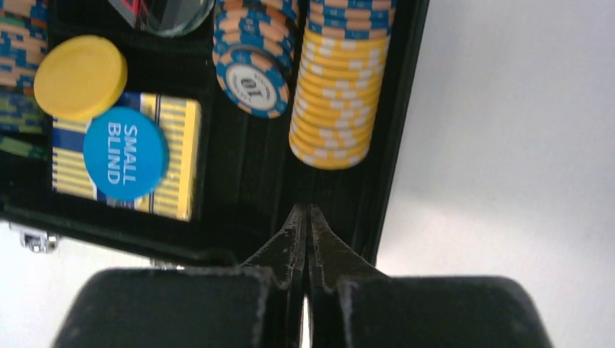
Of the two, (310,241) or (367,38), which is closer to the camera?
(310,241)

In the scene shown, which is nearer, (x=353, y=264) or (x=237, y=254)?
(x=353, y=264)

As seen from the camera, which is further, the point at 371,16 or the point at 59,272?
the point at 59,272

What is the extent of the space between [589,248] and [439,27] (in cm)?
14.2

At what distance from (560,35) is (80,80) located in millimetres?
247

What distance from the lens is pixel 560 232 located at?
0.545 ft

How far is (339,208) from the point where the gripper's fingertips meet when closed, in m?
0.02

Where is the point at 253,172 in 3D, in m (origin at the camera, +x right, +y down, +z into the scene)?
(-0.033, -0.001, 0.182)

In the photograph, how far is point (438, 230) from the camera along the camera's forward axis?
0.582 feet

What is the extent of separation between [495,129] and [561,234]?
67 mm

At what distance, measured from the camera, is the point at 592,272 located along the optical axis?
166 mm

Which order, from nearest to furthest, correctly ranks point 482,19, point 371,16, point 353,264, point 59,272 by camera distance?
point 353,264, point 371,16, point 482,19, point 59,272

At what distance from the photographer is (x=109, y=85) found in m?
0.16

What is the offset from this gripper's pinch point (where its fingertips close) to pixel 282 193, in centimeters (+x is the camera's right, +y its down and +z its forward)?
(-1.3, -0.7, 1.5)

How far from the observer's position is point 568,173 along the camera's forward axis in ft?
0.53

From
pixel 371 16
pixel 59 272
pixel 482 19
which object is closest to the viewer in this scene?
pixel 371 16

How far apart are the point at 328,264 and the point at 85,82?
16.8 centimetres

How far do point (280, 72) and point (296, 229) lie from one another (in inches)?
3.03

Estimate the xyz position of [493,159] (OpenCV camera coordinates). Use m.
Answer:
(0.098, -0.008, 0.167)

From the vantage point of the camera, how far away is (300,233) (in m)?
0.10

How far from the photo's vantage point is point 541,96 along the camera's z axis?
15.8cm

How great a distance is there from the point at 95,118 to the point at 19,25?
6.1 cm

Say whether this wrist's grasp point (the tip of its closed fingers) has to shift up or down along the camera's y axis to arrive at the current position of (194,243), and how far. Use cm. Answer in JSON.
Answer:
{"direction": "down", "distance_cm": 2.0}

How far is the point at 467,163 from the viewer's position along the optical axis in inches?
6.67

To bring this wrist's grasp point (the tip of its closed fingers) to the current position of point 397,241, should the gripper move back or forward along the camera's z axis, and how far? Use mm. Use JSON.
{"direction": "forward", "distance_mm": 33}

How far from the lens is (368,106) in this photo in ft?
0.45

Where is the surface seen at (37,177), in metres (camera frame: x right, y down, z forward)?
(-0.176, 0.002, 0.199)
